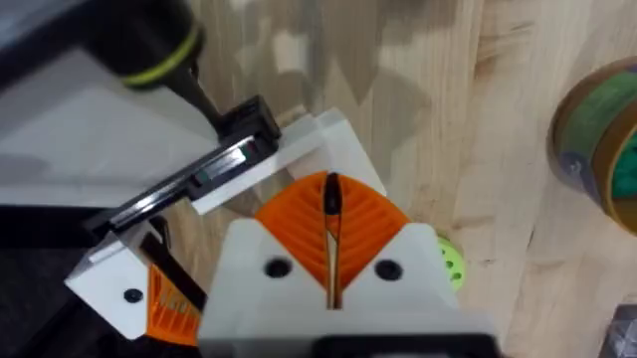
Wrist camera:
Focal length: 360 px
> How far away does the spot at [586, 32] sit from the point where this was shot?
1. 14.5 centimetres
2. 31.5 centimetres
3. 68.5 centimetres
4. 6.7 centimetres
2.
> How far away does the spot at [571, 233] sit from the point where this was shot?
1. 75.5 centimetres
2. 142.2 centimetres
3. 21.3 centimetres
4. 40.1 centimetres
4.
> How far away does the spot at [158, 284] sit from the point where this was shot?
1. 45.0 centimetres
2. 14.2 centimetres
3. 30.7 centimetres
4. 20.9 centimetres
4.
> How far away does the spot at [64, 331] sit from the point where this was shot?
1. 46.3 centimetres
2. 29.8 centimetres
2.
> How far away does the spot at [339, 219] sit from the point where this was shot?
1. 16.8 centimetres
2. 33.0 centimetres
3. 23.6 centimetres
1.
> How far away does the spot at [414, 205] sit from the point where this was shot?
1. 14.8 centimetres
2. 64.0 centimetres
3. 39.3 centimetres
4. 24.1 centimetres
3.
